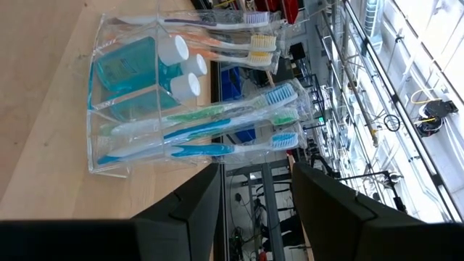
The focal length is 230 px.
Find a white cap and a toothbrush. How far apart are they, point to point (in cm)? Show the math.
White cap: at (185, 90), depth ≈ 21.0 cm
Toothbrush: at (146, 149), depth ≈ 19.7 cm
Difference in the image plane ≈ 6.1 cm
Depth difference = 21.0 - 19.7 = 1.3 cm
Straight-line distance = √(difference in the image plane² + depth difference²) = √(6.1² + 1.3²) = 6.2 cm
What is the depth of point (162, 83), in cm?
21.3
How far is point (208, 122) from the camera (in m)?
0.20
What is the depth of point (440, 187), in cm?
314.5
